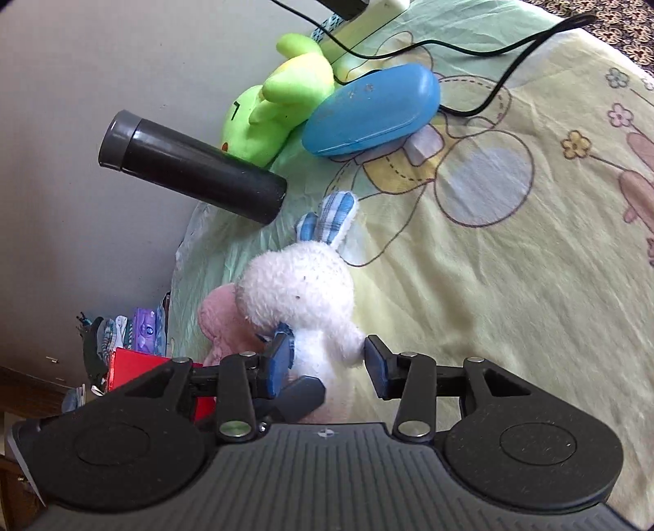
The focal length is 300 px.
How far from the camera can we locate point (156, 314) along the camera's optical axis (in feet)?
2.53

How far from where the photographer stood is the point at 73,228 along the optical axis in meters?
0.58

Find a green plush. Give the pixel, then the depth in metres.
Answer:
[278,106], 0.291 metres

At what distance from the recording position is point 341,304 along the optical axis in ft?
0.49

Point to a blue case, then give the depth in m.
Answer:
(372, 110), 0.206 m

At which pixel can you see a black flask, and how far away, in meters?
(192, 163), 0.266 meters

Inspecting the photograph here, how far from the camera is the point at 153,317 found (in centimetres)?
76.4

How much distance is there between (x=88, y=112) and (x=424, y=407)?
2.125ft

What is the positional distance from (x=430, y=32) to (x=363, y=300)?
25.4cm

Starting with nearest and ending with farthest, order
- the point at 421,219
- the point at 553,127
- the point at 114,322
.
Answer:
the point at 553,127
the point at 421,219
the point at 114,322

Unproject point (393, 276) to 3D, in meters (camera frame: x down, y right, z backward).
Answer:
(0.007, 0.041, -0.188)

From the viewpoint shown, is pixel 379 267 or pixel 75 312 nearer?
pixel 379 267

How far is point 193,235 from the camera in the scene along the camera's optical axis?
1.943ft

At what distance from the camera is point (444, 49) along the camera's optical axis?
0.20 metres

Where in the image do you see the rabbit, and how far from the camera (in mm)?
(303, 294), 151 mm

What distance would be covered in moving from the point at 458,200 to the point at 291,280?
106 mm

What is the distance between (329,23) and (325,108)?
204 mm

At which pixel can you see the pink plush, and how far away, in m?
[223,323], 0.258 m

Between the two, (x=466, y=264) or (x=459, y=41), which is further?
(x=459, y=41)

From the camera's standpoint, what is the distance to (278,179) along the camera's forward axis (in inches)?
12.91

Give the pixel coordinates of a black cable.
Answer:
(491, 53)

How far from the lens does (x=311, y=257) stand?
0.16 metres

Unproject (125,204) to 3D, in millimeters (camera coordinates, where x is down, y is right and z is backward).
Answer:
(-140, -465, -580)
